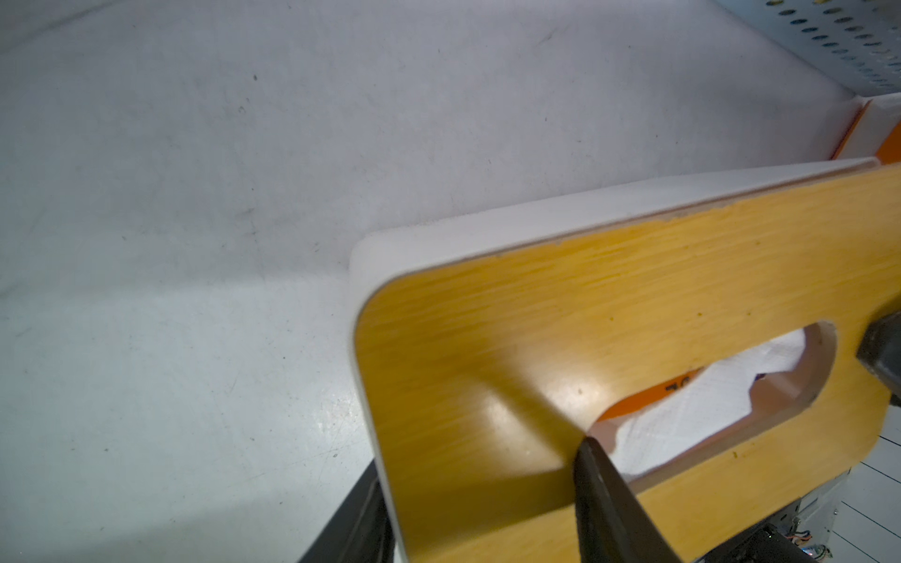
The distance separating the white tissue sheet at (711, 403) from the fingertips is 8 cm.
